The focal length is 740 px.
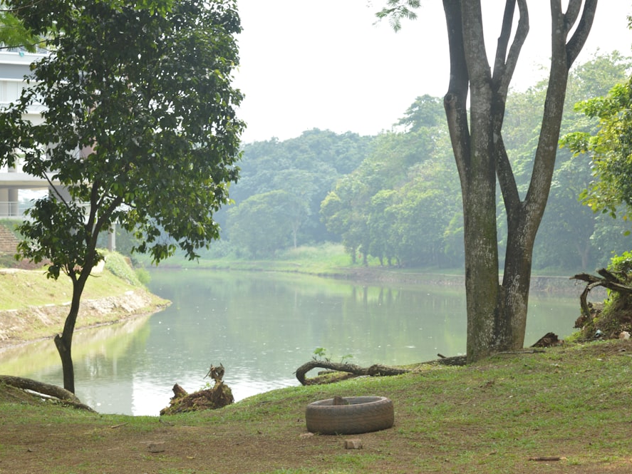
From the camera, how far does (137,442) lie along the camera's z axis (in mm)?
7092

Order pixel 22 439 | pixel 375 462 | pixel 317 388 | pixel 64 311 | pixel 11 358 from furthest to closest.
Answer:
pixel 64 311 > pixel 11 358 > pixel 317 388 > pixel 22 439 > pixel 375 462

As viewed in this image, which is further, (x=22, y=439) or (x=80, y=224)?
(x=80, y=224)

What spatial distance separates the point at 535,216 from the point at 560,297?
111ft

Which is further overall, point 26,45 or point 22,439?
point 26,45

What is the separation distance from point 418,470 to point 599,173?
1207cm

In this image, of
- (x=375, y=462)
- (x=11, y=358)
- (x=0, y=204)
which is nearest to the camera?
(x=375, y=462)

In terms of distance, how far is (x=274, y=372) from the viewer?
756 inches

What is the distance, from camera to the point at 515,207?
1102 centimetres

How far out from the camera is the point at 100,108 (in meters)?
11.2

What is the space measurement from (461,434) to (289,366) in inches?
539

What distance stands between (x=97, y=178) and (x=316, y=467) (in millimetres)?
6913

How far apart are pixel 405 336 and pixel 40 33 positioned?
701 inches

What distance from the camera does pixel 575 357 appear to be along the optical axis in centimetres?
986

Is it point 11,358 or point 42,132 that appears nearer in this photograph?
point 42,132

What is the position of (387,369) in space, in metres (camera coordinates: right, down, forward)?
(1.12, 2.05, 11.48)

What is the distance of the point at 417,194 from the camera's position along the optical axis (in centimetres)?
6307

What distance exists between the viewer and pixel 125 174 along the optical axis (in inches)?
430

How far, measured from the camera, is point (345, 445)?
6377 mm

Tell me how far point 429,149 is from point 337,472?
72309mm

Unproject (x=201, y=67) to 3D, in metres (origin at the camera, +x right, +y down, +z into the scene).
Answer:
(-1.76, -2.61, 11.40)

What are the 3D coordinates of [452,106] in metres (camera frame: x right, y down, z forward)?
(2.14, -2.05, 11.64)

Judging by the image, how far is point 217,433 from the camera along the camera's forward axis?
24.9ft
